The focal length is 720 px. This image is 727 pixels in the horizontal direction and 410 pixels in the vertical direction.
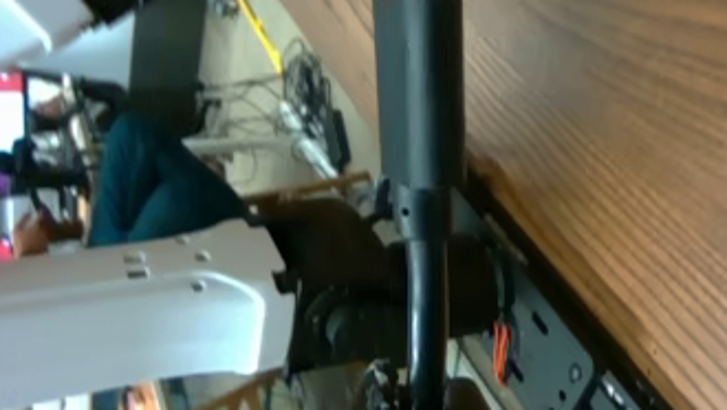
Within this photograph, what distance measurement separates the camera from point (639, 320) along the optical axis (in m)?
0.377

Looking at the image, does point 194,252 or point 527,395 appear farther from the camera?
point 527,395

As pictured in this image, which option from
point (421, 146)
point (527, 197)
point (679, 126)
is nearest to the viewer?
point (421, 146)

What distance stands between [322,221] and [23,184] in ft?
8.378

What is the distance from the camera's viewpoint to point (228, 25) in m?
3.701

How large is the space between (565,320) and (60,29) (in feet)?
0.953

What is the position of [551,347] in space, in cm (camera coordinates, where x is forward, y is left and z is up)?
(40.5, -10.8, -8.0)

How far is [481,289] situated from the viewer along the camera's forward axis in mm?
429

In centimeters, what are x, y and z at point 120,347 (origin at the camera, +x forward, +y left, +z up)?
(33.0, 10.5, -6.1)

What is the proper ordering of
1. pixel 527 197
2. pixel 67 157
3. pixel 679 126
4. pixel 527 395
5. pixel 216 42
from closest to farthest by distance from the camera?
pixel 679 126 → pixel 527 395 → pixel 527 197 → pixel 67 157 → pixel 216 42

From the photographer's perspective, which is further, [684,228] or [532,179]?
[532,179]

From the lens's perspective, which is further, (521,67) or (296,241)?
(521,67)

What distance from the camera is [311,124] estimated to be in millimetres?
3081

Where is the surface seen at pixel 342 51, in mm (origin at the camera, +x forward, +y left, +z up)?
(701, 19, 151)

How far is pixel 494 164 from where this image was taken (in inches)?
19.15

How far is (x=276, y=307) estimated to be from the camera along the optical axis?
35.0 cm

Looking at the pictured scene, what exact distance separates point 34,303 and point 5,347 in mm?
20

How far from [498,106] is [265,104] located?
10.102 ft

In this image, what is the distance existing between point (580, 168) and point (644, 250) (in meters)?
0.064

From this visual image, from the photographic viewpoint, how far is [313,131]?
3062 millimetres

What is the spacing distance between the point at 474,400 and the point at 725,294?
0.953 ft

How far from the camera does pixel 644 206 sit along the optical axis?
36.7cm

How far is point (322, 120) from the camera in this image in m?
2.987
